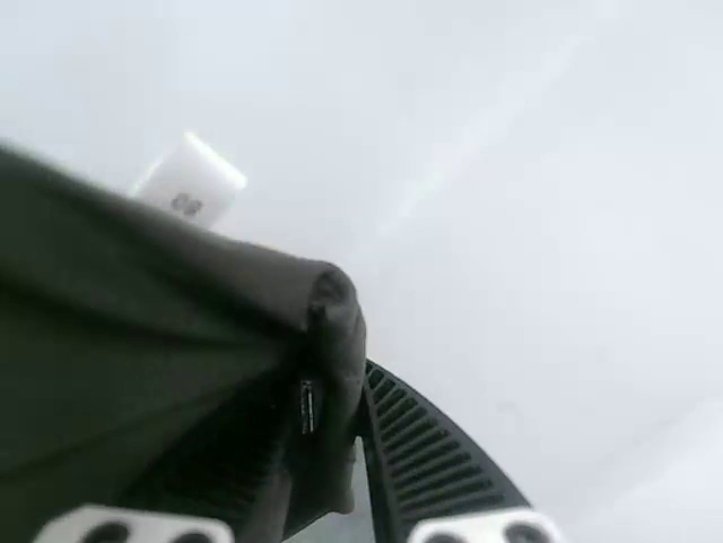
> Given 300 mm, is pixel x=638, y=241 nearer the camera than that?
No
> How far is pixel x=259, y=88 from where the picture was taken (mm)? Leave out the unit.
545
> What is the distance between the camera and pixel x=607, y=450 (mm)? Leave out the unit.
548
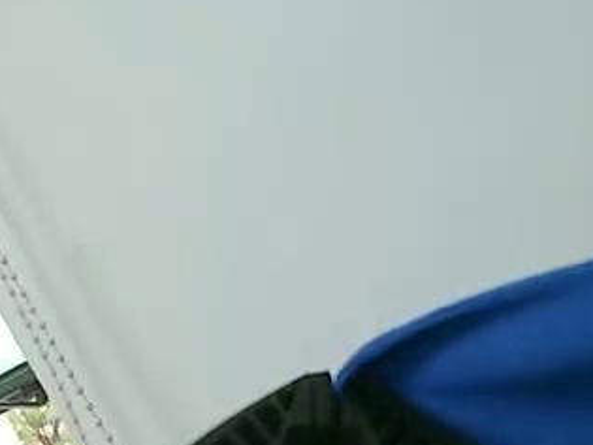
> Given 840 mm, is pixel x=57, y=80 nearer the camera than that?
Yes
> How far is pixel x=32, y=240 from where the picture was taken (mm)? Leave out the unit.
617
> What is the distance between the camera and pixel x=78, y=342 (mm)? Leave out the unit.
621
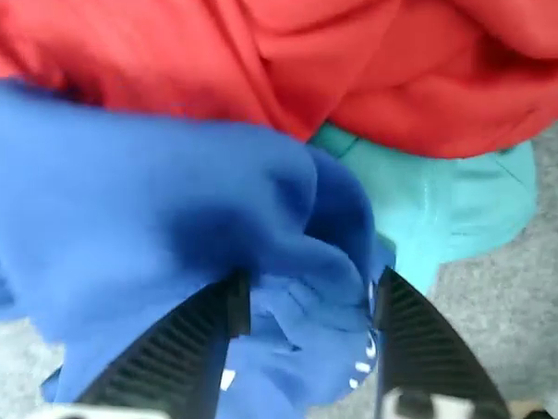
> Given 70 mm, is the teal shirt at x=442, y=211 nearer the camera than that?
No
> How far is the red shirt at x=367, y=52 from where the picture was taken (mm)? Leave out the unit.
110
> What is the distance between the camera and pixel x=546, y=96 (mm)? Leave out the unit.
145
